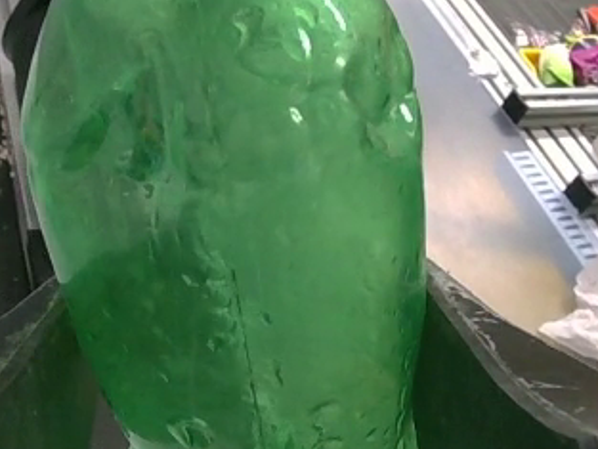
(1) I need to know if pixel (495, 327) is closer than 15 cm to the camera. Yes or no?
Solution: yes
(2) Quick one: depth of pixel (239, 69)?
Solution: ~9.3 cm
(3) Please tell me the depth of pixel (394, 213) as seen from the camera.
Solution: ~11.0 cm
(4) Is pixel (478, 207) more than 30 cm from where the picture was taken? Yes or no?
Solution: yes
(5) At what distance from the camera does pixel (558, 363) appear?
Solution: ~9.3 cm
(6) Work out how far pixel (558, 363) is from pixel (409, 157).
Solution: ~3.6 cm
